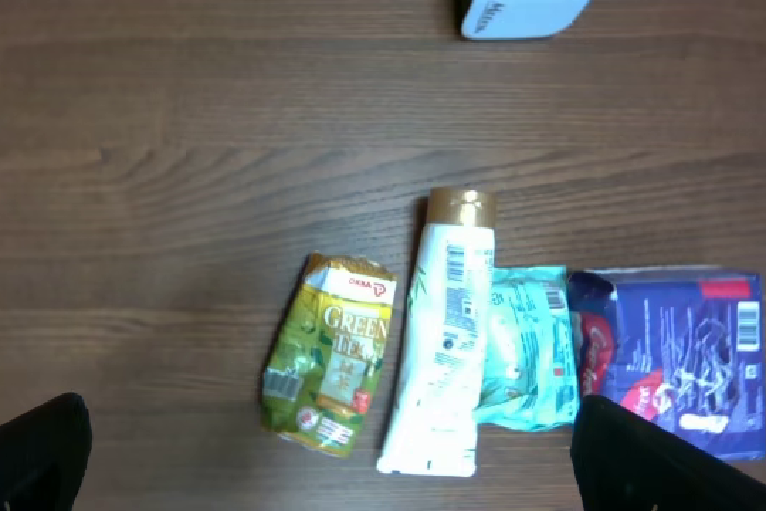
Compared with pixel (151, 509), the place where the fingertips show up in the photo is higher.
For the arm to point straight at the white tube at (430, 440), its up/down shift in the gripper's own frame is 0.192 meters down.
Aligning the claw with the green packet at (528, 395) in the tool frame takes 0.144 meters right and 0.156 meters down.
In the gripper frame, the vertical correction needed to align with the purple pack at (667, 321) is 0.101 meters down.
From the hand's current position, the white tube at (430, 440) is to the right.
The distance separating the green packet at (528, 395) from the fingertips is 0.276 meters.
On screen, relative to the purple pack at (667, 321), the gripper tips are lower.
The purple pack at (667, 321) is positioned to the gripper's right.
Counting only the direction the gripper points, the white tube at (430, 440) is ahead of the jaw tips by 0.168 meters.
